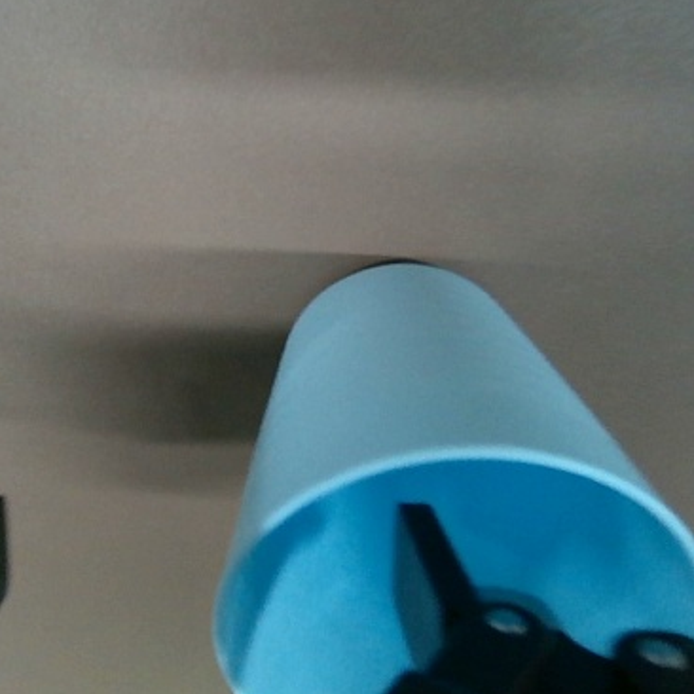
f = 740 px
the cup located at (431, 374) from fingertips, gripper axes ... Right by 4.2 cm; up by 4.8 cm; back by 3.5 cm.
